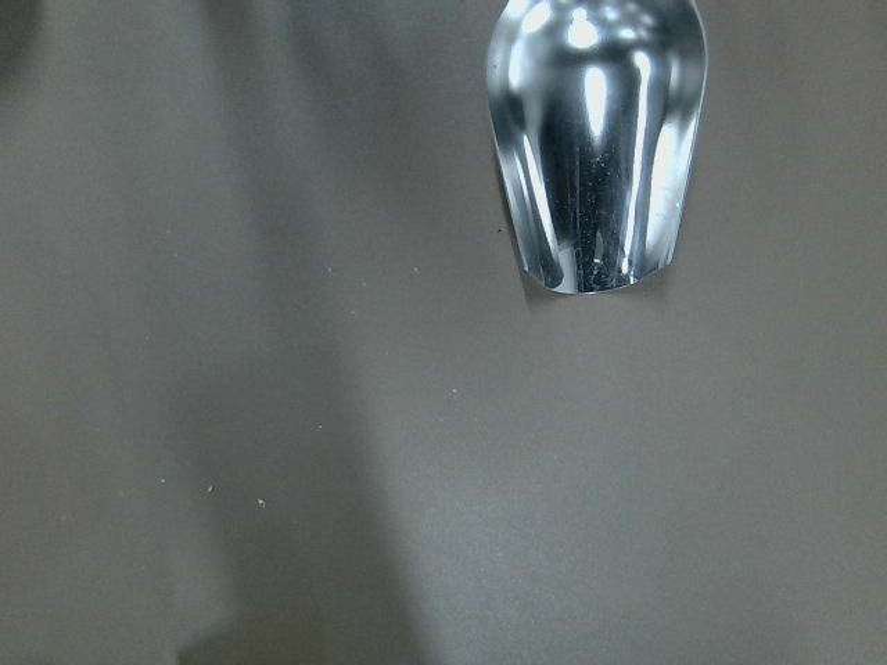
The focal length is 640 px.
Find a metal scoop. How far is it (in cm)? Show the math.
Location: (596, 82)
Opposite edges: (498, 146), (692, 146)
Size in pixels = 692 − 498 = 194 px
Physical size ≈ 8.6 cm
Depth = focal length × physical size / size in pixels = 640 × 8.6 / 194 = 28.4 cm
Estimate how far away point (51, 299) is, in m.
0.322
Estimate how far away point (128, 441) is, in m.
0.324
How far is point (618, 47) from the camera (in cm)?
27.9
